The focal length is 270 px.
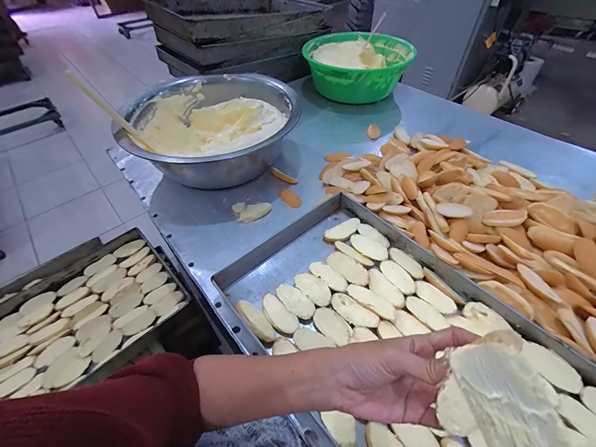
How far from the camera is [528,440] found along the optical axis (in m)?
0.184

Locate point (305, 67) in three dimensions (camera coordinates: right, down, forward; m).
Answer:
(0.029, -0.635, 1.122)

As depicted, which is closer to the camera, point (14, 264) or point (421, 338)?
point (421, 338)

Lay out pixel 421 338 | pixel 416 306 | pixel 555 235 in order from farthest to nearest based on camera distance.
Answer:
pixel 555 235 > pixel 416 306 > pixel 421 338

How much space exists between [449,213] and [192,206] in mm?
621

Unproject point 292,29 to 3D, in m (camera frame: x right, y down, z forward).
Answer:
(-0.021, -0.744, 1.054)

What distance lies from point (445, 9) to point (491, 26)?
0.958ft

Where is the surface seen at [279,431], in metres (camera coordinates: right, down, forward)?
(-0.028, 0.316, 0.419)

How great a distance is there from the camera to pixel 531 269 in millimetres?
526

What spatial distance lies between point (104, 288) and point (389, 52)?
1.322m

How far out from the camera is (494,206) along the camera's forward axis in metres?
0.626

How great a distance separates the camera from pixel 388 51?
1.105m

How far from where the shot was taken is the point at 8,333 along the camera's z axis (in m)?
0.734

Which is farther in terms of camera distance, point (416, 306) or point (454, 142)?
point (454, 142)

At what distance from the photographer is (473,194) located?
0.627 metres

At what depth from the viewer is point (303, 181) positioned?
76.5 cm

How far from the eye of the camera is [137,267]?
0.861 meters

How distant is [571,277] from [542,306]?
0.101 metres

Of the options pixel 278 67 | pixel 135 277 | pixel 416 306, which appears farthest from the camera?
pixel 278 67

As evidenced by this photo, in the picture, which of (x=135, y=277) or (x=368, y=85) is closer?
(x=135, y=277)

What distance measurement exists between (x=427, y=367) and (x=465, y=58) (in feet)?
6.978

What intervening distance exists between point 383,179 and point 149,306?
2.409 ft

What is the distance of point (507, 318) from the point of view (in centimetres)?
47.8
